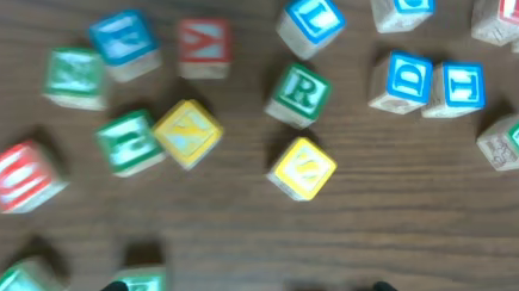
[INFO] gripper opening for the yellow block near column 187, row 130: 3.4 centimeters
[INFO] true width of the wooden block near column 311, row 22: 4.1 centimeters
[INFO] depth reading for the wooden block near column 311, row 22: 25.6 centimeters
